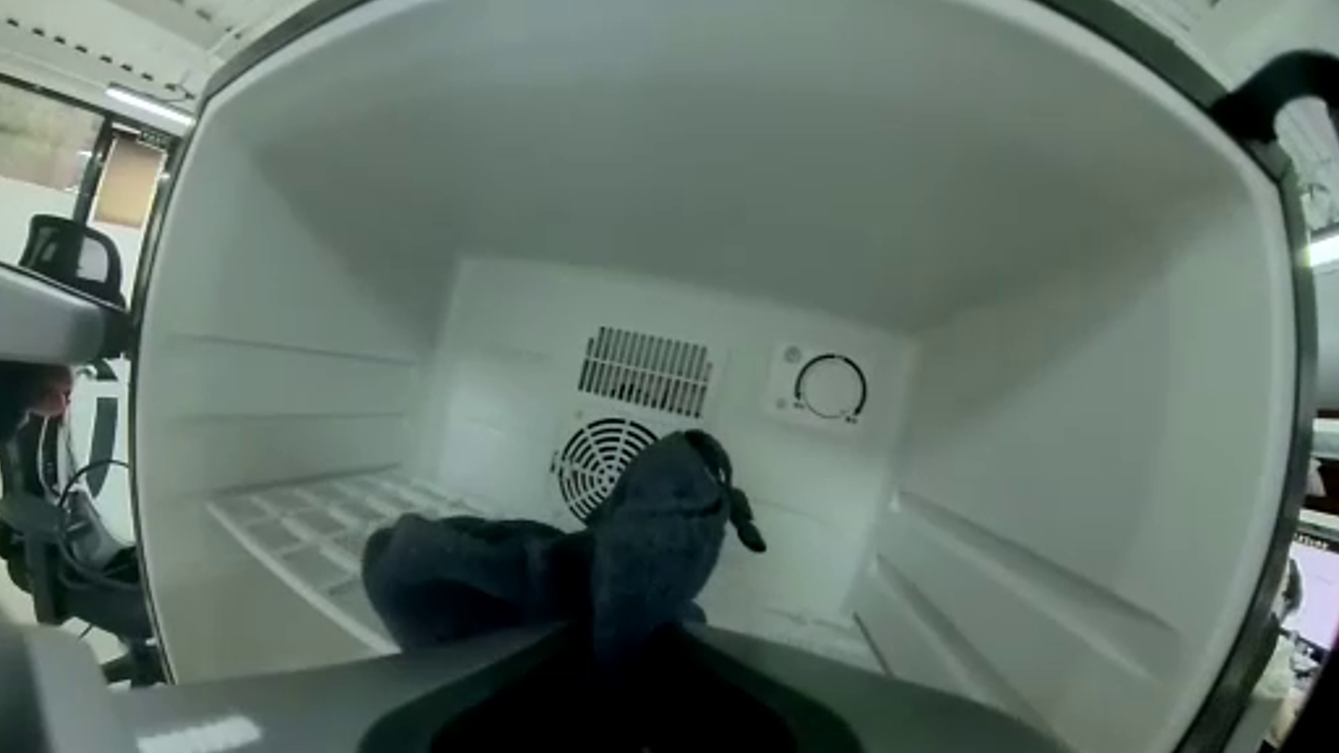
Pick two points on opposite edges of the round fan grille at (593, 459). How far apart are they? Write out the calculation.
True size ≈ 7.1 cm
Opposite edges: (563, 495), (628, 420)
Size in the image = √((628 − 563)² + (495 − 420)²) = 99 px
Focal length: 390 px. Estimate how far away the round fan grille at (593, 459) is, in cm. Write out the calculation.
Depth = focal length × true size ÷ size in the image = 390 × 7.1 ÷ 99 = 28.0 cm
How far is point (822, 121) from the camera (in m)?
0.083
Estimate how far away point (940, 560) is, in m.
0.147
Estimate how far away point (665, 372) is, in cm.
26.0
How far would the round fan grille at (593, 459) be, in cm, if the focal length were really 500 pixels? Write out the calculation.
Depth = focal length × true size ÷ size in the image = 500 × 7.1 ÷ 99 = 35.9 cm
